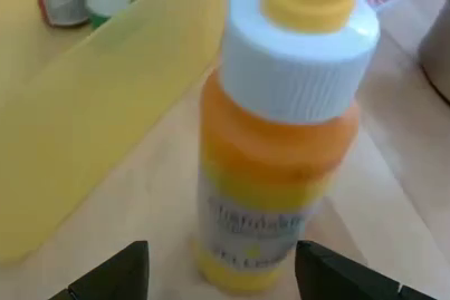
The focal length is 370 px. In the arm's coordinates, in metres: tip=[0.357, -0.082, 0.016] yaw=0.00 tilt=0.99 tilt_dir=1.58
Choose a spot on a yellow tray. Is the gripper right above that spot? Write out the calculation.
Yellow tray: at (8, 133)
Going straight down, the gripper lands at: (230, 260)
Gap right in the image ≈ -0.064 m
Gap up in the image ≈ 0.027 m
Image right, in the arm's axes = (cos(yaw), sin(yaw)) = (cos(0.00), sin(0.00)) = (1.000, 0.000)
Image up, in the arm's axes = (-sin(yaw), cos(yaw)) = (0.000, 1.000)
Move = gap right × image right + gap up × image up = -0.064 × (1.000, 0.000) + 0.027 × (0.000, 1.000) = (-0.064, 0.027) m
Target = tip + move = (0.357, -0.082) + (-0.064, 0.027) = (0.293, -0.055) m
Length of the move = √((-0.064)² + 0.027²) = 0.069 m
Lined up (within 0.02 m)? 0.069 ≥ 0.02, so no
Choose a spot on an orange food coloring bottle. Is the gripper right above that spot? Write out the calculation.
Orange food coloring bottle: at (275, 156)
Going straight down, the gripper lands at: (230, 260)
Gap right in the image ≈ 0.006 m
Gap up in the image ≈ -0.001 m
Image right, in the arm's axes = (cos(yaw), sin(yaw)) = (cos(0.00), sin(0.00)) = (1.000, 0.000)
Image up, in the arm's axes = (-sin(yaw), cos(yaw)) = (0.000, 1.000)
Move = gap right × image right + gap up × image up = 0.006 × (1.000, 0.000) + (-0.001) × (0.000, 1.000) = (0.006, -0.001) m
Target = tip + move = (0.357, -0.082) + (0.006, -0.001) = (0.363, -0.083) m
Length of the move = √(0.006² + (-0.001)²) = 0.006 m
Lined up (within 0.02 m)? 0.006 < 0.02, so yes
